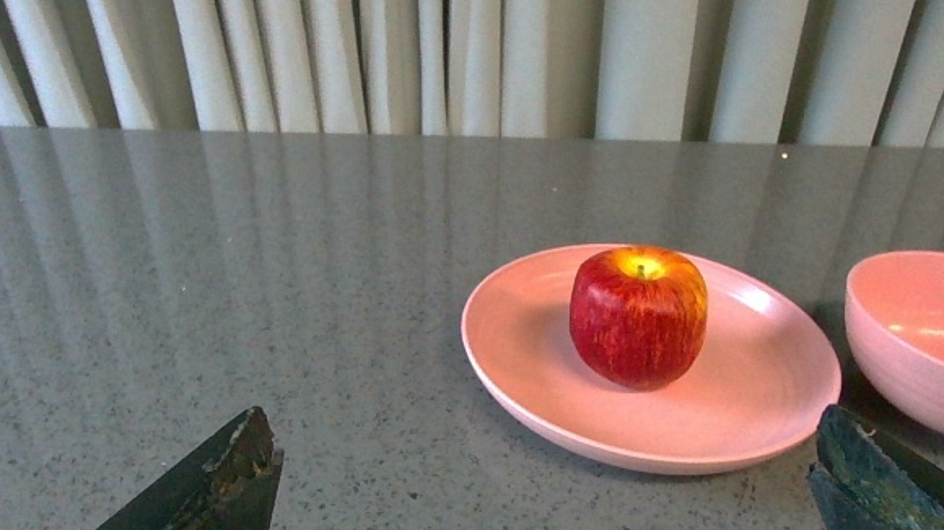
To approach the bowl at (918, 306), should a gripper at the image's centre head right or left in the picture? -> right
From which side should air be blown at the apple to move it toward the photo's middle, left or right? -> right
